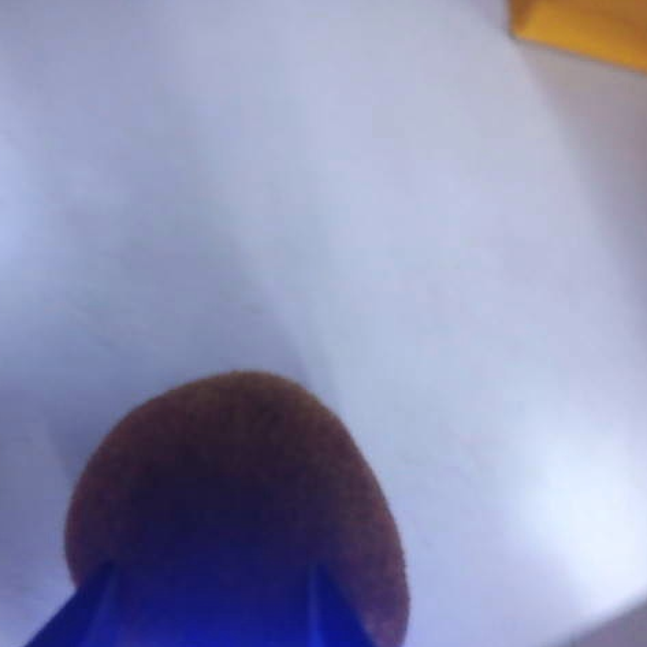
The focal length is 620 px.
Q1. Follow the gripper's pointing line: does it get within 0.02 m of the fuzzy brown egg-shaped kiwifruit?
A: Yes
B: No
A1. A

